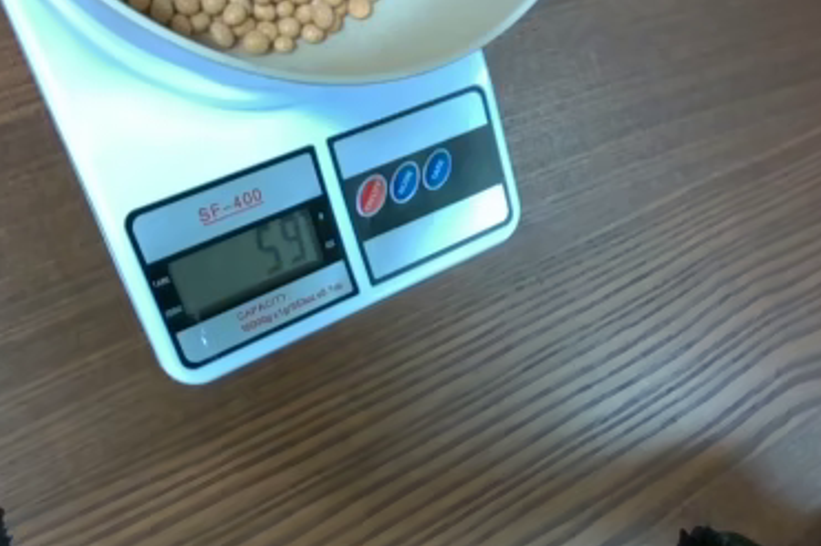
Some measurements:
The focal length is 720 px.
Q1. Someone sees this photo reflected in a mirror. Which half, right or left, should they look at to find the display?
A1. right

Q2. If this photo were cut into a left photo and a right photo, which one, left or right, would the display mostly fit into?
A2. left

